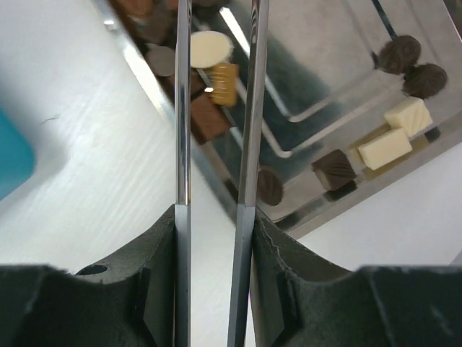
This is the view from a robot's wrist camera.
If you covered the half of the photo that doesn't show the part of the metal tray @ 330,95, which half would stay visible, left or right?

Right

If the wrist turned the camera toward the metal tray @ 330,95, would it be turning left or right?

Right

